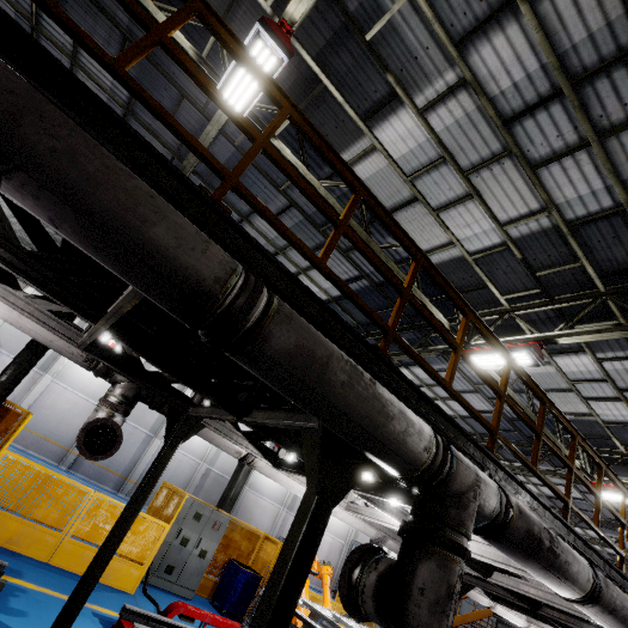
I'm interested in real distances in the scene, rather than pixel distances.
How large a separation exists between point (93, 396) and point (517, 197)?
2569 cm

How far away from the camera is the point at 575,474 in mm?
5608

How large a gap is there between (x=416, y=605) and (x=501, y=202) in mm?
6935

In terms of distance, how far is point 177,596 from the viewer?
982cm

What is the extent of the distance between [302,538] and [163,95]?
9.46 m

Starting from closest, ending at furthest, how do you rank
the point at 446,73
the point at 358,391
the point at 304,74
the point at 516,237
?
the point at 358,391 < the point at 446,73 < the point at 304,74 < the point at 516,237

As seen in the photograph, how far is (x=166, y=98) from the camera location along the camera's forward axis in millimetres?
8705

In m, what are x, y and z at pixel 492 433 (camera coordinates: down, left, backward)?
(1.40, -2.07, -4.51)

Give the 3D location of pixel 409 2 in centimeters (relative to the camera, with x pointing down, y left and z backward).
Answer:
(-440, -134, -561)

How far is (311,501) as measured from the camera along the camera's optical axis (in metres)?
2.90

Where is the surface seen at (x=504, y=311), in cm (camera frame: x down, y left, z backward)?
(-4, -462, -953)

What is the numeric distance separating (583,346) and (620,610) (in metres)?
6.43

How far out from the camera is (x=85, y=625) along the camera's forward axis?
19.3 feet

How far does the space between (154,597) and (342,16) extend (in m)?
12.4

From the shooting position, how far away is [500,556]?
17.9 feet

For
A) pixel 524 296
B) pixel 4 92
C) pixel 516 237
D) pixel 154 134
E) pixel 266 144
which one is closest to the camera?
pixel 4 92

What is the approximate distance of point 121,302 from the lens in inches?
116

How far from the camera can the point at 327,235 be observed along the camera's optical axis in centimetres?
1014

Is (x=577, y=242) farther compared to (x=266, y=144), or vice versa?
(x=577, y=242)

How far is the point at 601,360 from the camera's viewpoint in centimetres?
967

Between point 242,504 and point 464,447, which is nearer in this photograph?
point 464,447

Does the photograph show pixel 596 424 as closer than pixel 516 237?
No

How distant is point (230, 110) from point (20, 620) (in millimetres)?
7117
